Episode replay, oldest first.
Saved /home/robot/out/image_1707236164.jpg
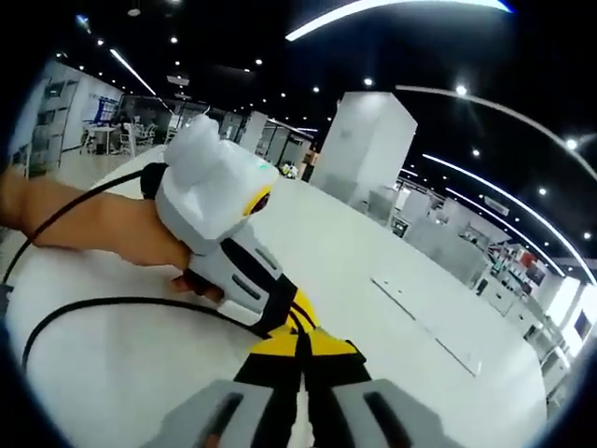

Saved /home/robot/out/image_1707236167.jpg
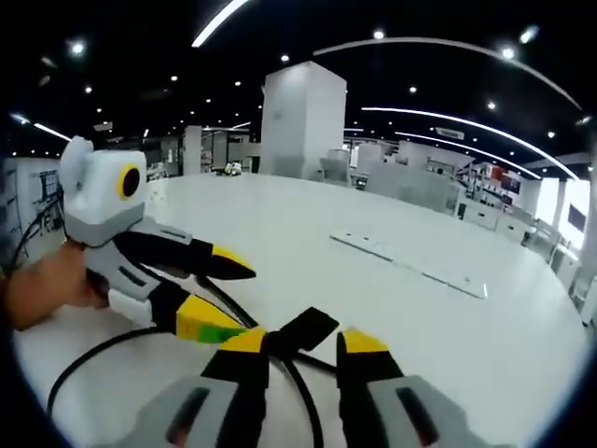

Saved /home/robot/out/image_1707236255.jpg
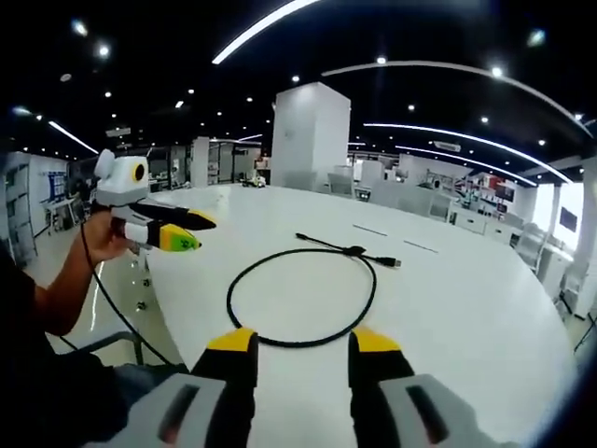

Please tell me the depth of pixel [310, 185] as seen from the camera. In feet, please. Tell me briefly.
Maybe 10.0 ft.
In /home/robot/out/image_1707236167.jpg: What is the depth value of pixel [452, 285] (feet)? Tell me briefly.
Roughly 0.7 ft.
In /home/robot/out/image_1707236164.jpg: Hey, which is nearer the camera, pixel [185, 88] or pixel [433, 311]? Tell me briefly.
Going with pixel [433, 311].
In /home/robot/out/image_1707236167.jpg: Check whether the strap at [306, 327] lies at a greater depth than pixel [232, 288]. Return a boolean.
False
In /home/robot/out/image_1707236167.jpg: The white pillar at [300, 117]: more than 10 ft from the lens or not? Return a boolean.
False
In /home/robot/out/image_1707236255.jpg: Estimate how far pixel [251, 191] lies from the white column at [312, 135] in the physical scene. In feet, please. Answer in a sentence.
The distance is about 6.6 ft.
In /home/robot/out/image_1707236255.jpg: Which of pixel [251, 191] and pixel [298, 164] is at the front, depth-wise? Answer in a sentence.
Pixel [251, 191] is the nearer one.
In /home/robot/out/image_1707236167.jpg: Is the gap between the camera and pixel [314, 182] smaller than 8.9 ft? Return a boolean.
True
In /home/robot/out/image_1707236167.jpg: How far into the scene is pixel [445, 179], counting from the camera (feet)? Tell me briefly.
About 2.3 ft from the camera.
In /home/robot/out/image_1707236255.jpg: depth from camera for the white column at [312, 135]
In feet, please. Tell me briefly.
Roughly 9.2 ft.
